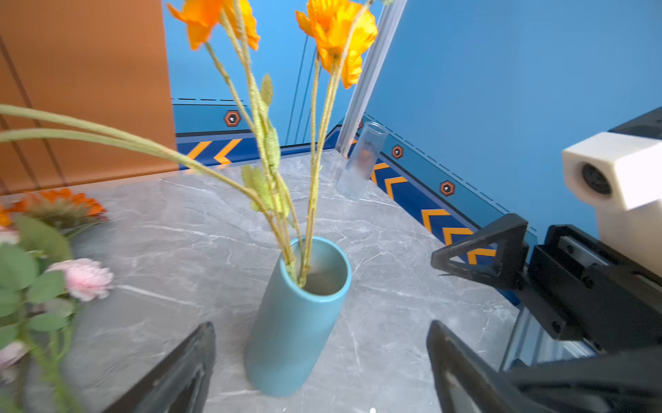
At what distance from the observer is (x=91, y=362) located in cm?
28.5

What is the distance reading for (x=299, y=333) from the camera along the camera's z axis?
220mm

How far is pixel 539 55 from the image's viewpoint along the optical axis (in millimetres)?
502

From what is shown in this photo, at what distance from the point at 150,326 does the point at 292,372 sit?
217 mm

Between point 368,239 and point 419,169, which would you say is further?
point 419,169

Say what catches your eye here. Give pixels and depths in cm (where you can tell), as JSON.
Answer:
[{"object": "clear glass cylinder", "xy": [364, 161]}, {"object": "orange daisy", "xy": [60, 200], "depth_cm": 35.1}, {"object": "blue vase", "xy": [301, 314], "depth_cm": 20.4}]

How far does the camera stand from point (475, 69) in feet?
1.933

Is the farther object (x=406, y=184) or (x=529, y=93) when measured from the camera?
(x=406, y=184)

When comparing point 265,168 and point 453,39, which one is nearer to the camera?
point 265,168

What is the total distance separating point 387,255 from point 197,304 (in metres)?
0.414

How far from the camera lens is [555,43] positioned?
480 mm

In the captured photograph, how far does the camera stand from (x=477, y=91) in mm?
596

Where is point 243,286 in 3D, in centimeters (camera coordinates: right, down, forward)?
(-14.0, 13.9, 41.0)

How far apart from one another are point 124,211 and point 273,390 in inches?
16.04

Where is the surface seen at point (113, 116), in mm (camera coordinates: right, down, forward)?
(-407, -155, 450)

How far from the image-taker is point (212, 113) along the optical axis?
567 millimetres

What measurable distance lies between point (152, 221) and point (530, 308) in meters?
0.564

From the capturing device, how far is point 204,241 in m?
0.449
